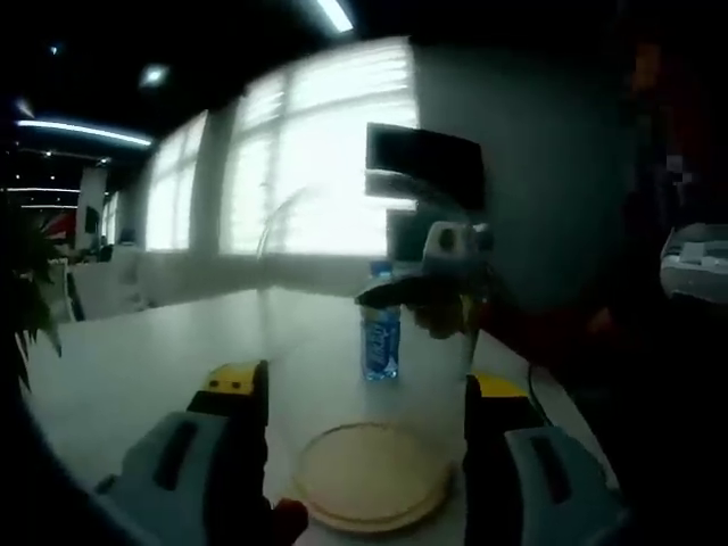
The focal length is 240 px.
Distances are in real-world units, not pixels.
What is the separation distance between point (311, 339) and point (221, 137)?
8.872 feet

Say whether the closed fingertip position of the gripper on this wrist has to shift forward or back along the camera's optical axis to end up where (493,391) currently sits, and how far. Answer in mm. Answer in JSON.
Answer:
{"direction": "back", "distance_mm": 41}

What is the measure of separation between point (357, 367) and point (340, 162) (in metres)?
1.485

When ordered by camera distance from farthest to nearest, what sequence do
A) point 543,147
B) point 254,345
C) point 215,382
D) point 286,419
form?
point 543,147, point 254,345, point 286,419, point 215,382

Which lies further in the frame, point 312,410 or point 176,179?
point 176,179

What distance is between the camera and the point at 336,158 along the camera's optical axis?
1594 millimetres

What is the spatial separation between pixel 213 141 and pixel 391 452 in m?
3.151

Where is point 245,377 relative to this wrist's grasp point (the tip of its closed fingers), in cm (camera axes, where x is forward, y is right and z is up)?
(-3.3, -5.4, 0.0)

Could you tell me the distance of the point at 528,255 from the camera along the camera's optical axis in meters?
1.137

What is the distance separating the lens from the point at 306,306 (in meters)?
0.921

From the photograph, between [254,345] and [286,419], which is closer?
[286,419]

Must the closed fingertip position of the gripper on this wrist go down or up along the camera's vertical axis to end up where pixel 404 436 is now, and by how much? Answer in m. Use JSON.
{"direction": "down", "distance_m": 0.153}

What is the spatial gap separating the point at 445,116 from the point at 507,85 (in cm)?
54.7

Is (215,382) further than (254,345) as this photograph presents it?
No

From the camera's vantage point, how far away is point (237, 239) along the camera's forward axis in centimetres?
196.1

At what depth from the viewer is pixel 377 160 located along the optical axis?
39.96 inches

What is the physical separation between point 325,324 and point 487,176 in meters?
1.186

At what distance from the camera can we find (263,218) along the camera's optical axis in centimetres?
184.2

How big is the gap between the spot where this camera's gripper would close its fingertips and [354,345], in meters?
0.459

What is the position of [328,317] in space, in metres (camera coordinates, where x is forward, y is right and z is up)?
(0.783, -0.133, -0.172)

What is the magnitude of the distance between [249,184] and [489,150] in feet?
6.328

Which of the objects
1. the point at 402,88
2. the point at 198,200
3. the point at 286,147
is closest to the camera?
the point at 402,88

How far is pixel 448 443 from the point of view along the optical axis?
219 millimetres

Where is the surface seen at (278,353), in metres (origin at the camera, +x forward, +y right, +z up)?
(0.482, -0.199, -0.192)

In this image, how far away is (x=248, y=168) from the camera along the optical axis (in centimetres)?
190.1

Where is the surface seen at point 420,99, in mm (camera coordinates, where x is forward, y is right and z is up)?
(1334, 358, 1142)

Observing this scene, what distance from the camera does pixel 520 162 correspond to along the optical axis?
1109mm
